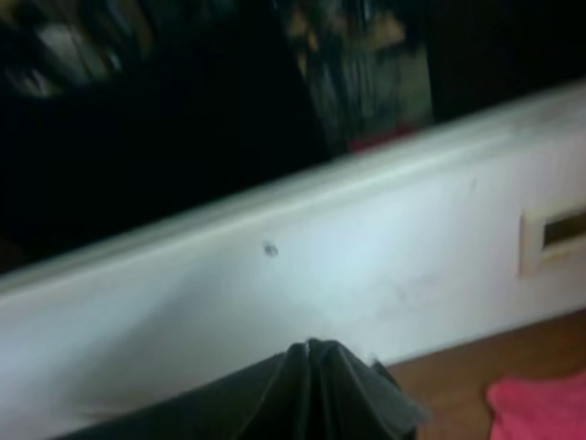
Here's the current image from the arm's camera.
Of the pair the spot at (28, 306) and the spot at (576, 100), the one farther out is the spot at (28, 306).
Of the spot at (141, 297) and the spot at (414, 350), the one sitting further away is the spot at (414, 350).
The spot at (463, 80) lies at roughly 57 cm from the camera.
